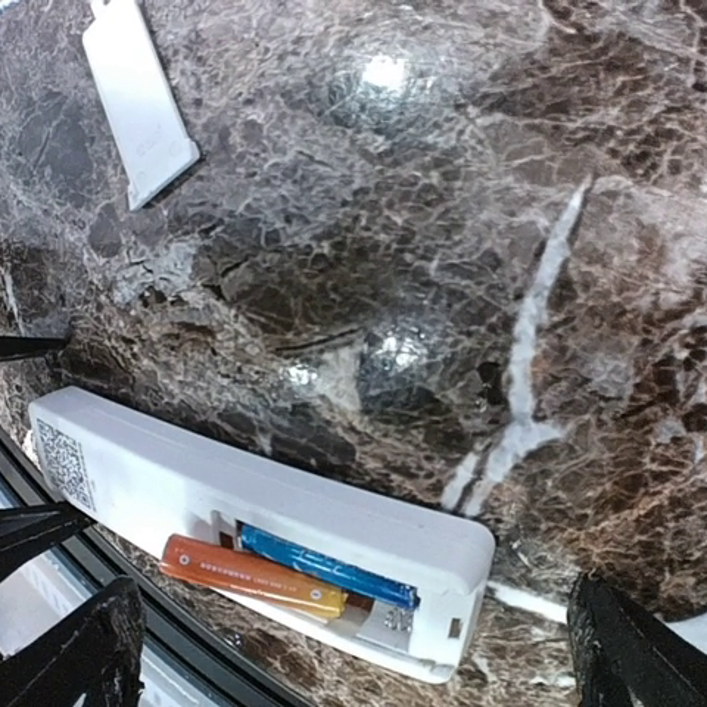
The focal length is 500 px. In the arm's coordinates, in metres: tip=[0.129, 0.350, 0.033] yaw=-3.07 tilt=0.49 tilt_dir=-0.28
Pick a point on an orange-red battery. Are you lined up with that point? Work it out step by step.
Orange-red battery: at (193, 560)
Where the gripper would land: (367, 596)
Offset right in the picture ≈ -0.039 m
Offset up in the picture ≈ 0.003 m
Picture right, in the arm's axes = (cos(yaw), sin(yaw)) = (cos(-3.07), sin(-3.07)) = (-0.997, -0.072)
Picture up, in the arm's axes = (-sin(yaw), cos(yaw)) = (0.072, -0.997)
Move = offset right × picture right + offset up × picture up = -0.039 × (-0.997, -0.072) + 0.003 × (0.072, -0.997) = (0.039, 0.000) m
Target = tip + move = (0.129, 0.350) + (0.039, 0.000) = (0.168, 0.350) m
Distance to move = √(0.039² + 0.000²) = 0.039 m
Lined up (within 0.02 m)? 0.039 ≥ 0.02, so no
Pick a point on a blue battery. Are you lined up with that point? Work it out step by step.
Blue battery: at (258, 541)
Where the gripper would land: (367, 596)
Offset right in the picture ≈ -0.027 m
Offset up in the picture ≈ 0.007 m
Picture right, in the arm's axes = (cos(yaw), sin(yaw)) = (cos(-3.07), sin(-3.07)) = (-0.997, -0.072)
Picture up, in the arm's axes = (-sin(yaw), cos(yaw)) = (0.072, -0.997)
Move = offset right × picture right + offset up × picture up = -0.027 × (-0.997, -0.072) + 0.007 × (0.072, -0.997) = (0.027, -0.005) m
Target = tip + move = (0.129, 0.350) + (0.027, -0.005) = (0.156, 0.345) m
Distance to move = √(0.027² + (-0.005)²) = 0.027 m
Lined up (within 0.02 m)? 0.027 ≥ 0.02, so no
